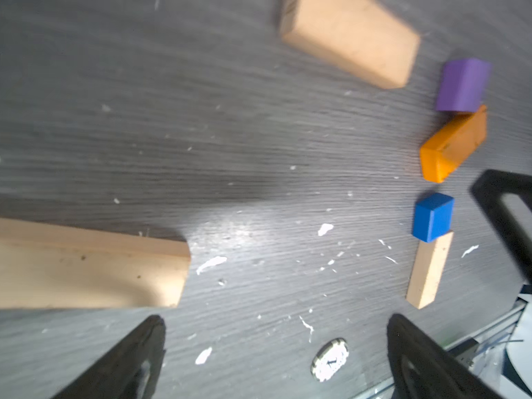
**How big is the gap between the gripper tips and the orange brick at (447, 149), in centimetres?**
Around 17 cm.

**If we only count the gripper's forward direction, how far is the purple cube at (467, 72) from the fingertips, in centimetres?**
Around 10 cm.

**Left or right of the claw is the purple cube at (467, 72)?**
Right.

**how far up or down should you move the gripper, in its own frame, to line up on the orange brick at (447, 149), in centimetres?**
4 cm up.

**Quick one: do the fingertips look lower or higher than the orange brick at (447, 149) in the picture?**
Lower.

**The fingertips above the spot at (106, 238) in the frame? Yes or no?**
No.

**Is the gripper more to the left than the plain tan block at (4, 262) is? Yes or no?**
No.

